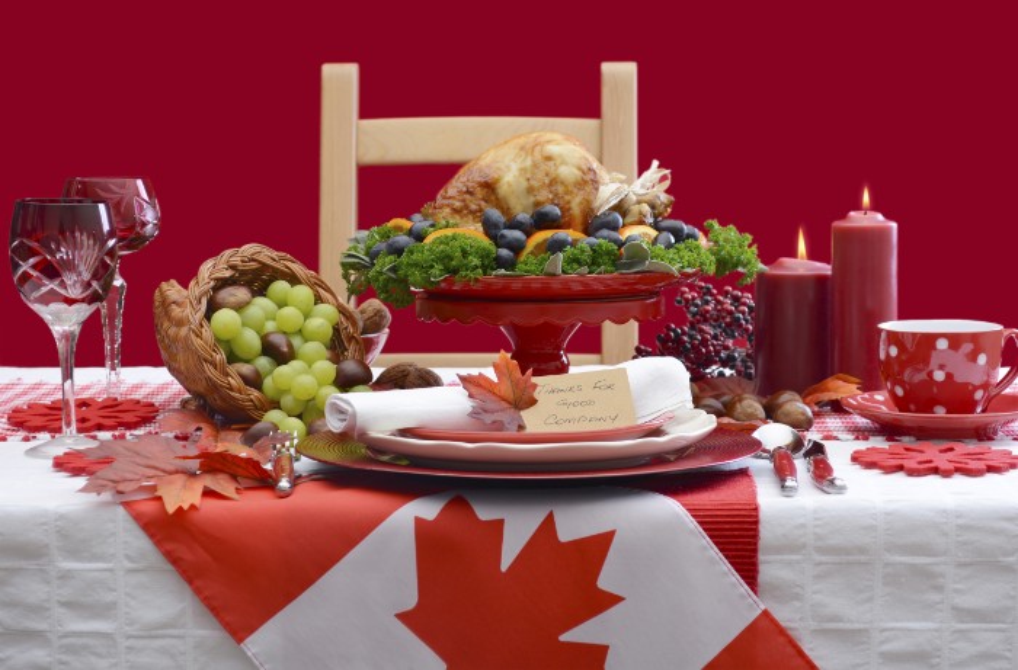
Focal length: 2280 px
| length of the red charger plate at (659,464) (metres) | 0.34 |
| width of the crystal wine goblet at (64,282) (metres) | 0.07 |
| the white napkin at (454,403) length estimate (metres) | 0.27 |
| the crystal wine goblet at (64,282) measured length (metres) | 0.20 |
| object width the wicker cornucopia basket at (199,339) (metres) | 0.15 |
